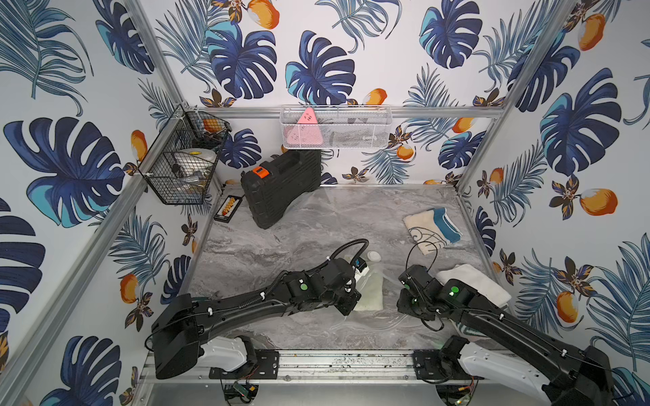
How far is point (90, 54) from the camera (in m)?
0.582
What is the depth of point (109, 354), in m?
0.630
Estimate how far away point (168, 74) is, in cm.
83.4
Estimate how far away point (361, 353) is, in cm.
78.7
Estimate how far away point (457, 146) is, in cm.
109.3
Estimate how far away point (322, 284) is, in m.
0.576
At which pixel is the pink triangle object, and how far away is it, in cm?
(306, 132), 90.9 cm
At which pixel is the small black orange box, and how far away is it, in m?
(226, 213), 1.111 m
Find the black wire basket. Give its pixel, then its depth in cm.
(178, 168), 85.7 cm
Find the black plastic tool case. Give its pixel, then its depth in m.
(271, 188), 0.911 m
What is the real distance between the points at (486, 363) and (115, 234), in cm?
93.1
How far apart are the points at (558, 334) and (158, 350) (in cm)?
100.8
